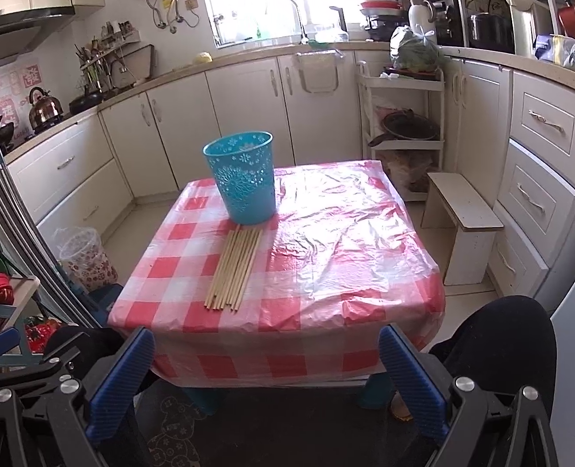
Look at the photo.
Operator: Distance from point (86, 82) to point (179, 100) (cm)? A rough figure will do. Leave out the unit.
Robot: 107
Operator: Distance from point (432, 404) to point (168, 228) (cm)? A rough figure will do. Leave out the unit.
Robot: 59
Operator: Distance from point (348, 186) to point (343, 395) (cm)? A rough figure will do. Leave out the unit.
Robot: 52
